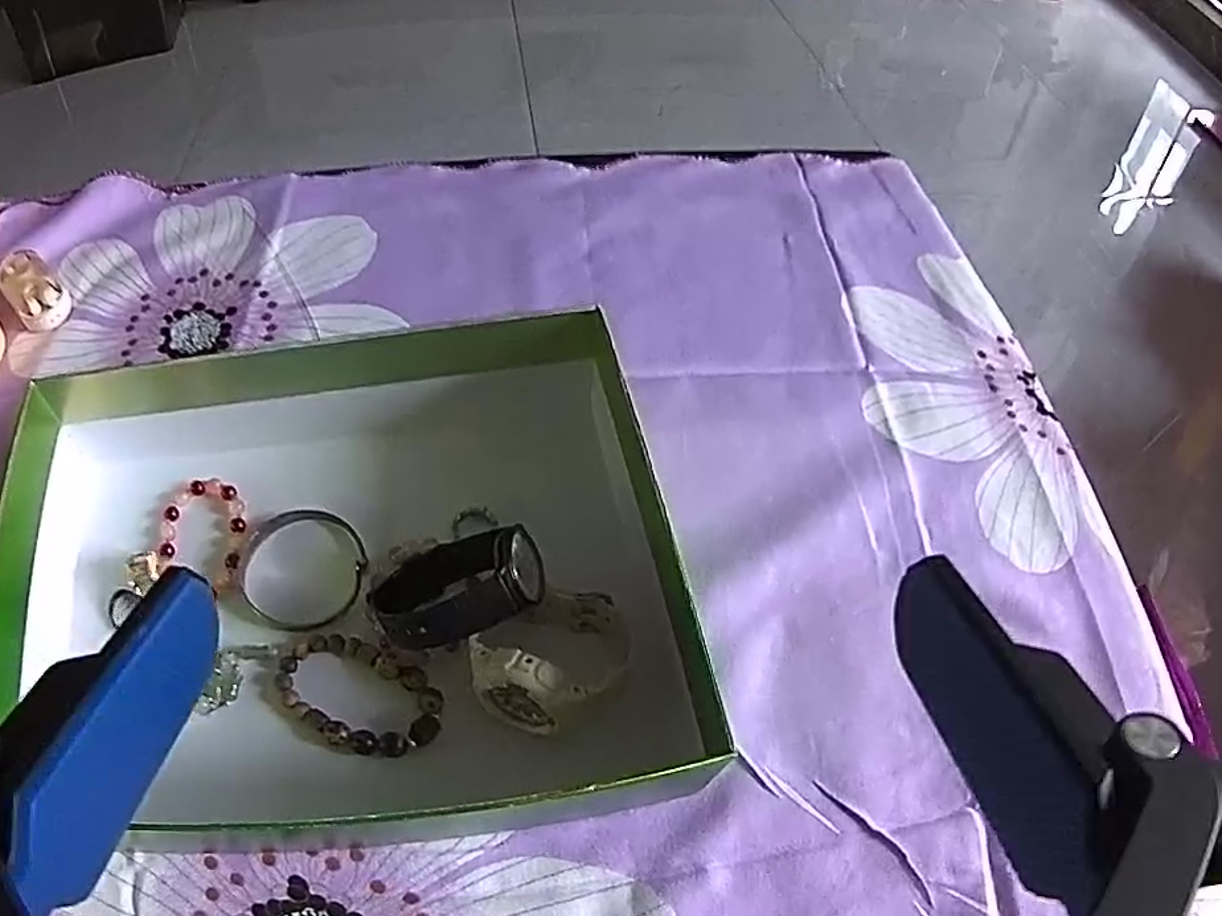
Can you estimate how wide the black watch actually is?
A. 4.9 cm
B. 3.4 cm
C. 7.0 cm
D. 2.4 cm
C
between the black watch and the green-rimmed white box which is further from camera
A. the black watch
B. the green-rimmed white box
B
